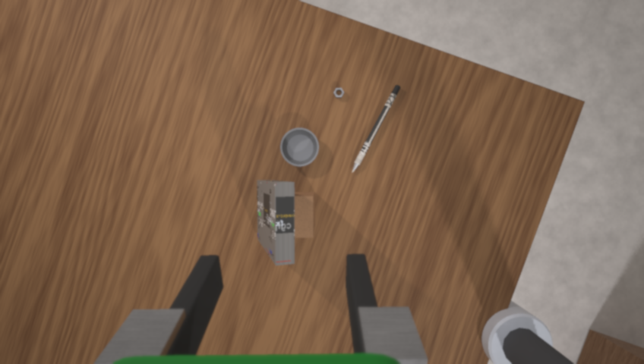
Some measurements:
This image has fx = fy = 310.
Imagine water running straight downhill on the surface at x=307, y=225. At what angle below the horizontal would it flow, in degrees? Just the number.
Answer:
0
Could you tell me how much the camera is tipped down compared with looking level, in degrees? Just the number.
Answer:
89
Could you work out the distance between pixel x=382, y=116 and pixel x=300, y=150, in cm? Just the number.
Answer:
12
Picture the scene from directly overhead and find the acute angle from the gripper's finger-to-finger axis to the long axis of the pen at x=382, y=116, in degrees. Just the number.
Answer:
62
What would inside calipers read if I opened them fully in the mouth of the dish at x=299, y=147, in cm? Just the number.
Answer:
5
